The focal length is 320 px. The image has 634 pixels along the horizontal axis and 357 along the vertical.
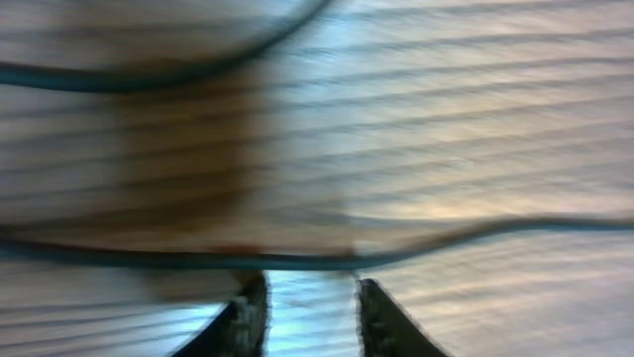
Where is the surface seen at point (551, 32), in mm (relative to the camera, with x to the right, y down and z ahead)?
(73, -46, 100)

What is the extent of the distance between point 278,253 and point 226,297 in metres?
0.02

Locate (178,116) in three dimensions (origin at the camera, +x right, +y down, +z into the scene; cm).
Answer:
(-3.4, -1.5, 7.8)

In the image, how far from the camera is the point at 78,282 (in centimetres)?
8.2

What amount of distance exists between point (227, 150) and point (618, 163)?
14.9cm

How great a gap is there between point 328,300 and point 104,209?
0.07m

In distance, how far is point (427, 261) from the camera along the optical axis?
0.11 m

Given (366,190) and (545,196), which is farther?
(545,196)

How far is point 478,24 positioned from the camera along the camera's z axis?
93 mm

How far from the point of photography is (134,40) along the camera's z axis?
7.1 cm

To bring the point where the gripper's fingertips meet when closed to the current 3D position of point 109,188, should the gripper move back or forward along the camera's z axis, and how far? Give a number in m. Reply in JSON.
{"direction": "back", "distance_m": 0.017}

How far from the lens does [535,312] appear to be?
0.458 feet

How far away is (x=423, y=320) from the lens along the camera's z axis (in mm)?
121

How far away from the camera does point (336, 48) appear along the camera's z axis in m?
0.08

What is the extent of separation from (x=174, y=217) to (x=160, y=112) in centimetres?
2.7

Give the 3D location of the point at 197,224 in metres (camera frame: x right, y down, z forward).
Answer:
(-0.032, 0.012, 0.087)

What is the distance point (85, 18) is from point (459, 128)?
0.331 feet

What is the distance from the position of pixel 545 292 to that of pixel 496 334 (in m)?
0.03

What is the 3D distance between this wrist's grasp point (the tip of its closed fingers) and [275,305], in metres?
0.01

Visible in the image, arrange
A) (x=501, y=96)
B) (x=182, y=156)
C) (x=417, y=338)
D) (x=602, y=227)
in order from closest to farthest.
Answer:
(x=417, y=338) < (x=182, y=156) < (x=501, y=96) < (x=602, y=227)

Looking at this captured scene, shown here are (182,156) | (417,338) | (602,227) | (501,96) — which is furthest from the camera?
(602,227)

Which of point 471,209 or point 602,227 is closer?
point 471,209

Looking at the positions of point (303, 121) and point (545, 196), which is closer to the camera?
point (303, 121)

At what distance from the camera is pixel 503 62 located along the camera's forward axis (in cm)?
9.9

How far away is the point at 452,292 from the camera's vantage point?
0.398 ft

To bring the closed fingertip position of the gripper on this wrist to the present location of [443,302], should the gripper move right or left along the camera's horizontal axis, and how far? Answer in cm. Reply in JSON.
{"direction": "right", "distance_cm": 4.9}

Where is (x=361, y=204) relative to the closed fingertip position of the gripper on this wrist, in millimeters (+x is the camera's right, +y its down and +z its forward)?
(14, -26, 4)
